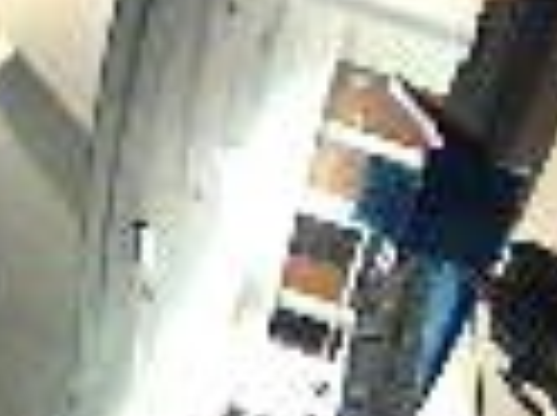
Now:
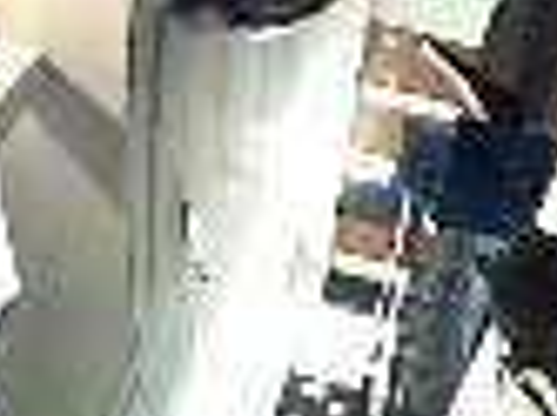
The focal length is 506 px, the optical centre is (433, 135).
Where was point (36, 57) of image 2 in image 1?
[10, 52]
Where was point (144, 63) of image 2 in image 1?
[117, 72]
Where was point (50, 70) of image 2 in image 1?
[22, 67]
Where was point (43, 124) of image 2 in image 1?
[8, 121]
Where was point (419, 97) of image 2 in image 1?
[381, 139]
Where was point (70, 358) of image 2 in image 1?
[8, 366]
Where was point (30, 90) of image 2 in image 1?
out of view
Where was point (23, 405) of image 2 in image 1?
out of view
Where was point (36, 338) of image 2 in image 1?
out of view
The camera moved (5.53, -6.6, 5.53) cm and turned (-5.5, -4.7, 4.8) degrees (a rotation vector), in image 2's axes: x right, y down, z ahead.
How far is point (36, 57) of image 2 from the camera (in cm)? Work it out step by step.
Match in image 1: (10, 52)
Lens distortion: too large to triangulate
Depth by eye ≈ 327.2 cm
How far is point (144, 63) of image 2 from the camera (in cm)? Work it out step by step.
Match in image 1: (117, 72)
Lens distortion: too large to triangulate
Depth by eye ≈ 350.8 cm
